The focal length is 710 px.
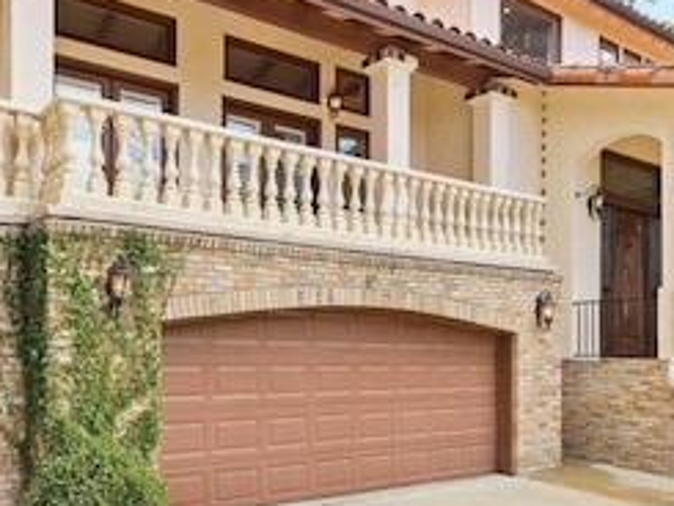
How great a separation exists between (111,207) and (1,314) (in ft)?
4.37

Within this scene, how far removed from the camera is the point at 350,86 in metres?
10.9

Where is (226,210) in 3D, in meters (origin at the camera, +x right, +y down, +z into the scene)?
(-1.12, -0.38, 7.43)

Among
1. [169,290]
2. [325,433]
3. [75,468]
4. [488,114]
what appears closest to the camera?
[75,468]

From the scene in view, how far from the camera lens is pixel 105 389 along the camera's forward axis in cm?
617

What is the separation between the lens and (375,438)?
847 cm

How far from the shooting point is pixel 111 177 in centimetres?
733

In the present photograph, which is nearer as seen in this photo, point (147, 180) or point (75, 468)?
point (75, 468)

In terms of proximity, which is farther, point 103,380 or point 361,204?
point 361,204

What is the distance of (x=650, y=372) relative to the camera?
10.0m

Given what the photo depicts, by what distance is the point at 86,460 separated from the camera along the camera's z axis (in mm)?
5736

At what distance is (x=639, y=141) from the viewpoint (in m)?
12.9

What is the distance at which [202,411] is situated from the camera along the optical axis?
283 inches

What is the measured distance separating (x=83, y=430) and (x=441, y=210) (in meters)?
5.16

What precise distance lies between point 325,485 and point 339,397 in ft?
3.40

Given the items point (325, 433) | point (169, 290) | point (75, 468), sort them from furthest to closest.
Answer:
point (325, 433), point (169, 290), point (75, 468)

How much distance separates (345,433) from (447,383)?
1.77 metres

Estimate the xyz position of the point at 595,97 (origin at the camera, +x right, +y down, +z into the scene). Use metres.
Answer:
(4.01, -2.30, 11.44)

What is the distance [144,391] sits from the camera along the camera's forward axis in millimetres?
6412

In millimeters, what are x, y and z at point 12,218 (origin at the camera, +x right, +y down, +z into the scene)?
(-2861, -252, 6415)

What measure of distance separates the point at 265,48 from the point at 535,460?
6721 millimetres

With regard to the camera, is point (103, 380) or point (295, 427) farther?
point (295, 427)

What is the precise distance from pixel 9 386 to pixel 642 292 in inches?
434
